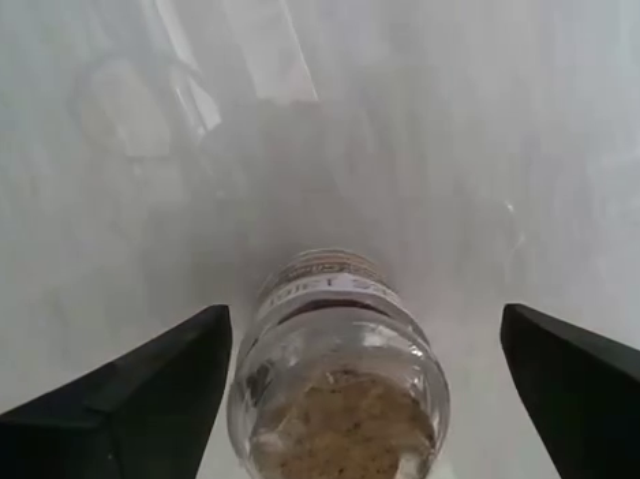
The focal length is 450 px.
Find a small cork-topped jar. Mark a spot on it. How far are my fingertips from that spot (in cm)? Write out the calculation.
Where the fingertips would meet: at (369, 322), depth ~ 10.9 cm
Small cork-topped jar: at (339, 397), depth ~ 7.9 cm
Forward = object depth - fingertip depth = 7.9 - 10.9 = -3.0 cm
Right of the fingertips ~ -0.8 cm
Down from the fingertips ~ 0.8 cm
Straight-line distance = sqrt(forward**2 + right**2 + down**2) = sqrt((-3.0)**2 + (-0.8)**2 + 0.8**2) = 3.2 cm
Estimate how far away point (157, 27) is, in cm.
11.7
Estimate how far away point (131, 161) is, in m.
0.12
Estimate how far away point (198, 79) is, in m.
0.12
